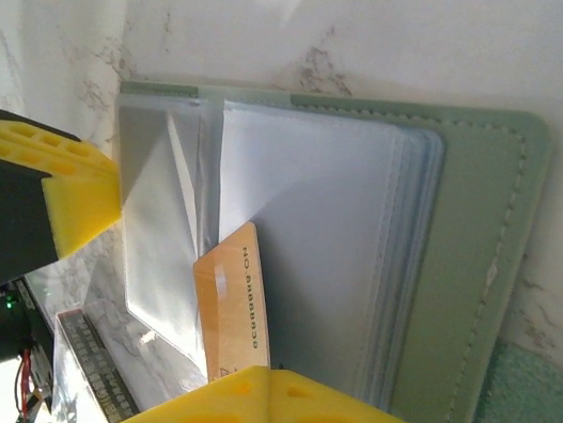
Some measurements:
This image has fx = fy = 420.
Comparing how far the surface at (295, 379) and the surface at (2, 113) are from the camera, the nearer is the surface at (295, 379).
Comparing how far the surface at (511, 361) and the surface at (212, 31) are from the camera, the nearer is the surface at (511, 361).
The surface at (301, 218) appears at a camera distance of 10 cm.
From the look of it, the surface at (293, 20) is 11 cm from the camera.
Looking through the camera, the surface at (276, 46) is about 11 cm away.
The distance from the surface at (212, 31) to the surface at (2, 113) is 12 cm.
